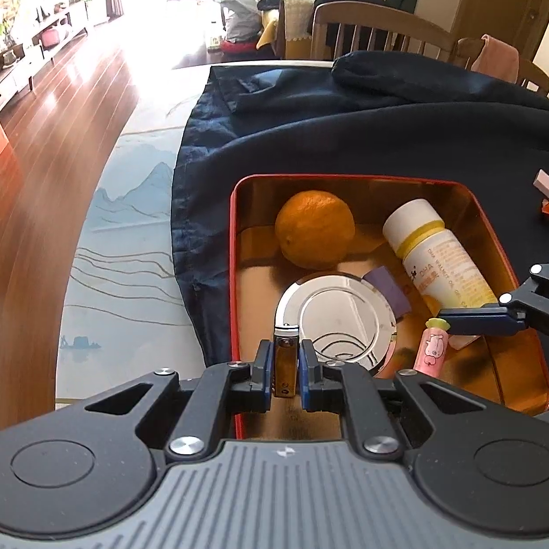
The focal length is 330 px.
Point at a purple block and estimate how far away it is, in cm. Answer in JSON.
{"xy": [388, 290], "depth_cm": 21.6}
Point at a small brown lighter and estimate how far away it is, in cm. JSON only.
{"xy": [286, 366], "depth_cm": 14.0}
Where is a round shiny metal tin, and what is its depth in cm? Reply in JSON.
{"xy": [337, 324], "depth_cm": 19.3}
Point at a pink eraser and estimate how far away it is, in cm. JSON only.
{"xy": [547, 183], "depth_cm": 34.1}
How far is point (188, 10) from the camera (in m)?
2.305
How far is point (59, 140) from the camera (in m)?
1.531
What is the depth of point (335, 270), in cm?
24.2
